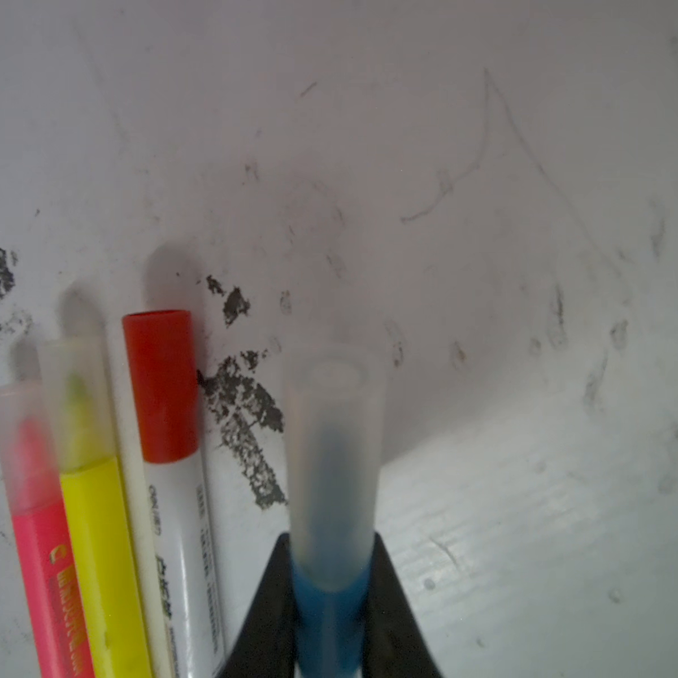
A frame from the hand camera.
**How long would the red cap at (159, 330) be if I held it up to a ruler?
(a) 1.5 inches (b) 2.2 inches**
(a) 1.5 inches

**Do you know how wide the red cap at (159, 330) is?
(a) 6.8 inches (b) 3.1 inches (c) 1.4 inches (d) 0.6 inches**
(d) 0.6 inches

